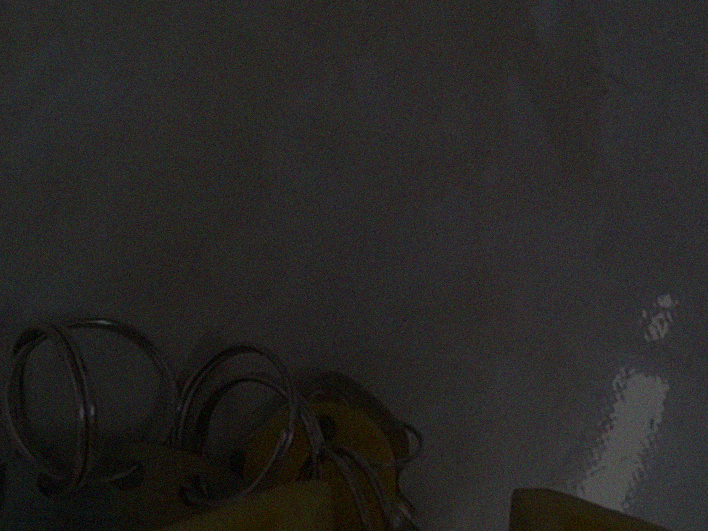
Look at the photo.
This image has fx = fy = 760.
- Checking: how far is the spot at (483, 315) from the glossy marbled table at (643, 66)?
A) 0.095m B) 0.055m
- B) 0.055m
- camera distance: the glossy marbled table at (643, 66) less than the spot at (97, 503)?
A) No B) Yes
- A) No
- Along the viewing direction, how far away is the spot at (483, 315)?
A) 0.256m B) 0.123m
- B) 0.123m
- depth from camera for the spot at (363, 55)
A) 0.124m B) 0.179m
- A) 0.124m
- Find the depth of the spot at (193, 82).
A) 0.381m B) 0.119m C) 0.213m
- B) 0.119m
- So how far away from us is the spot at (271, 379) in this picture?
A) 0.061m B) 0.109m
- B) 0.109m
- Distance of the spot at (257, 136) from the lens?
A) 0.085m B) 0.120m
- B) 0.120m
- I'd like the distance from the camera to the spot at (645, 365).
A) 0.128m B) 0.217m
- A) 0.128m
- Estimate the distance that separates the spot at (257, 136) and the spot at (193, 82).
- 0.013m
